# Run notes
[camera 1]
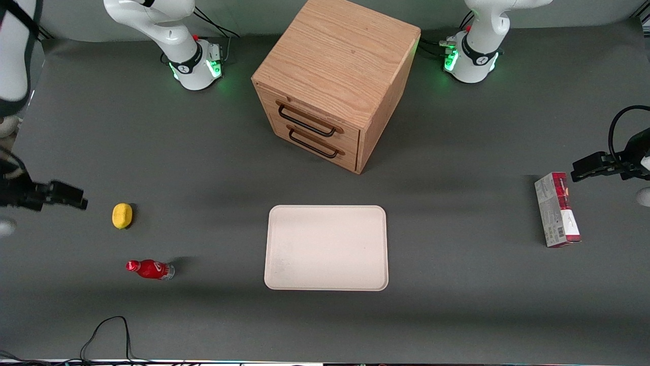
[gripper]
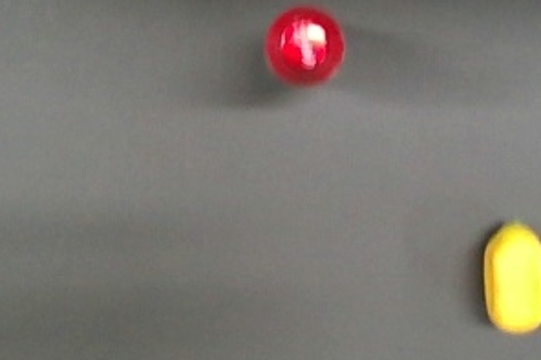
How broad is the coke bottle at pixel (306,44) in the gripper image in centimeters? roughly 4.9 centimeters
